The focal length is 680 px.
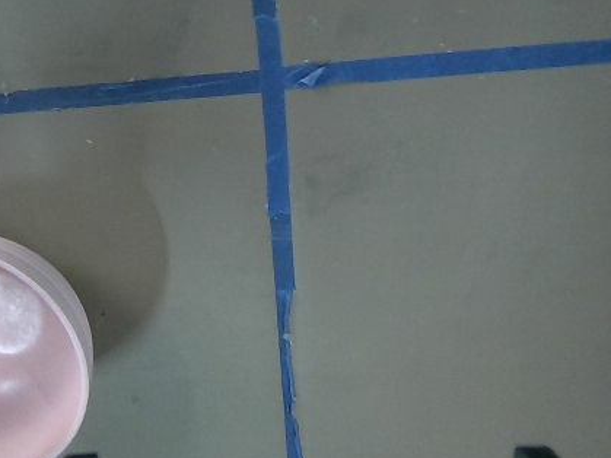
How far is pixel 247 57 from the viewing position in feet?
0.929

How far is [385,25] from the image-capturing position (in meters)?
0.280

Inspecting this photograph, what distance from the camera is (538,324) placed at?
0.330 metres

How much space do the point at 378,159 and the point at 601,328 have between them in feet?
0.446

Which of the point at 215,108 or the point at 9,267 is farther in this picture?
the point at 215,108

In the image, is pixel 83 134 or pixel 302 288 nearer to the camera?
pixel 83 134

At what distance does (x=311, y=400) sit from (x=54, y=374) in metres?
0.128

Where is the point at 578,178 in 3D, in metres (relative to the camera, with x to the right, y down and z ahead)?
(0.118, -0.022, 0.304)

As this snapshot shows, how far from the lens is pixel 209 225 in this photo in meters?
0.310

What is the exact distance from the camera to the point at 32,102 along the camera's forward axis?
288 millimetres

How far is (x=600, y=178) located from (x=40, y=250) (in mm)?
256

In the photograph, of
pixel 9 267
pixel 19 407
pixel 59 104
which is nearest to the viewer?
pixel 9 267

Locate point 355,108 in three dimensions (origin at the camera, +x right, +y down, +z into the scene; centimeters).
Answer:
(2.1, -5.1, 29.2)

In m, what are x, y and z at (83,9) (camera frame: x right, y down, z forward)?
(-0.092, -0.091, 0.274)

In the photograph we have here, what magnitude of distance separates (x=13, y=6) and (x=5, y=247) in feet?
0.335

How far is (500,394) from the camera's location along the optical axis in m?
0.344

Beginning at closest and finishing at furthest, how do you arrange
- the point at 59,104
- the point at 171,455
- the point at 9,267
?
the point at 9,267 → the point at 59,104 → the point at 171,455

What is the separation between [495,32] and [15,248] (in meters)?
0.224

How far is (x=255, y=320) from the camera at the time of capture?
1.076ft

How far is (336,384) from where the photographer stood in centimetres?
34.2

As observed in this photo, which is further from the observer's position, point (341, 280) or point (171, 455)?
point (171, 455)

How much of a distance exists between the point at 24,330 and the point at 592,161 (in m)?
0.274

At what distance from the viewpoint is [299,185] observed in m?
0.304
